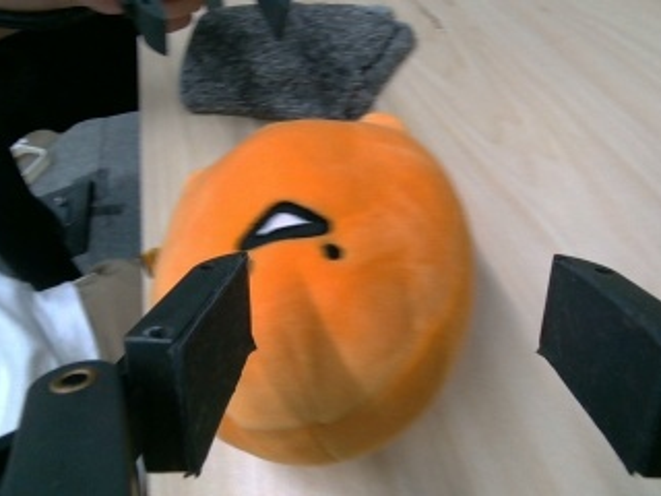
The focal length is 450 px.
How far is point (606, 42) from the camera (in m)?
0.323
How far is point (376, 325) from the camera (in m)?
0.125
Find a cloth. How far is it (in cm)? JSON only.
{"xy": [1, 331], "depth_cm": 29.9}
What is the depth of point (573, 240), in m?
0.233
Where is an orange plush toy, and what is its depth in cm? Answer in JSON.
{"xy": [327, 197], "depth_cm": 13.8}
